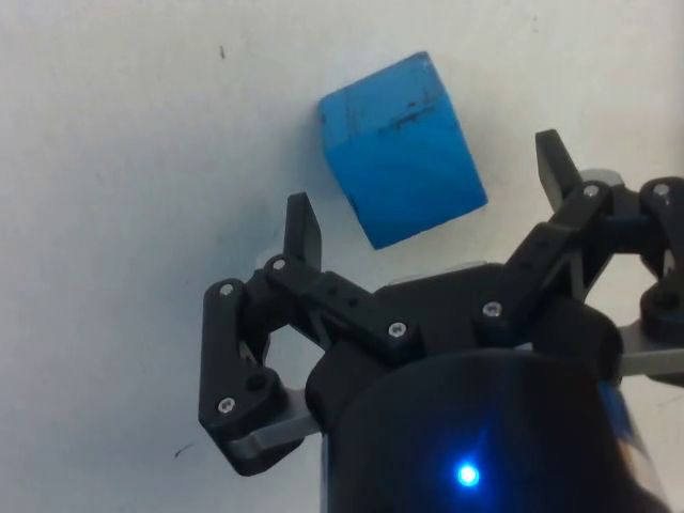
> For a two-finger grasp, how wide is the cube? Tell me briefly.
About 4.8 centimetres.
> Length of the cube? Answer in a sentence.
It's 6.8 centimetres long.
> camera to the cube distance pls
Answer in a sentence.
I'd say 23.3 centimetres.
